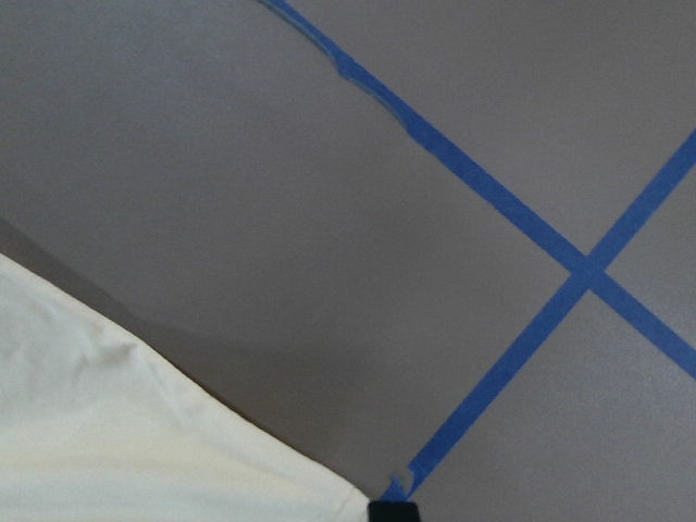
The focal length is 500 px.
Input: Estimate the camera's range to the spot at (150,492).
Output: It's 21.2 centimetres away.
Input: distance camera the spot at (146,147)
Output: 22.8 centimetres or so.
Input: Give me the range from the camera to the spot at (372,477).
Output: 22.6 centimetres from the camera.
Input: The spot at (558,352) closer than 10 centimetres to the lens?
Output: No.
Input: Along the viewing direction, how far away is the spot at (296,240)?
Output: About 22.7 centimetres from the camera.
